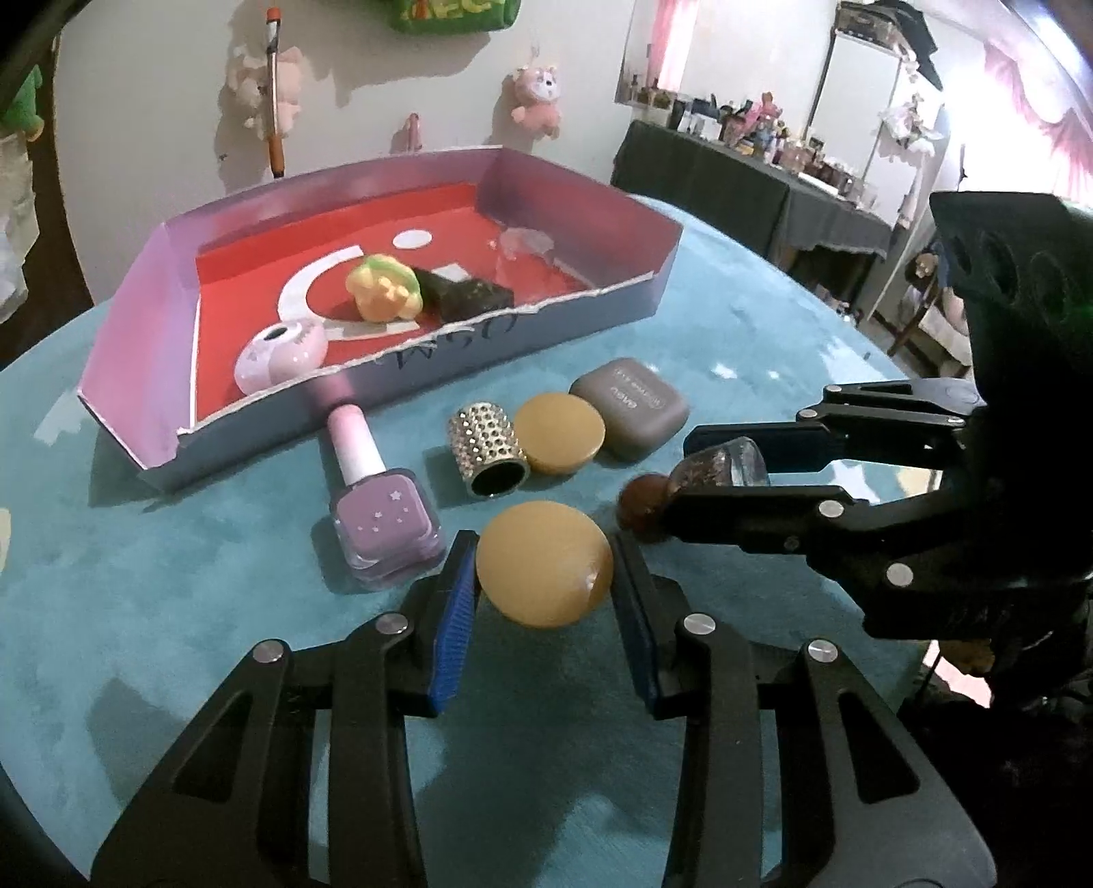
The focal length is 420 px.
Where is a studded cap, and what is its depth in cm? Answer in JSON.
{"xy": [489, 451], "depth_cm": 15.0}
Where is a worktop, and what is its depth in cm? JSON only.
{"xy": [205, 615], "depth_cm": 10.9}
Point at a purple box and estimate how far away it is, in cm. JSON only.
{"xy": [588, 301], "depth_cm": 21.1}
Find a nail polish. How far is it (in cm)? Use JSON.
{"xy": [376, 506], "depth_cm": 13.4}
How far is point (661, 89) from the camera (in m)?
1.059
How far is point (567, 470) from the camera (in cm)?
16.6
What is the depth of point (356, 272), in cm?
20.2
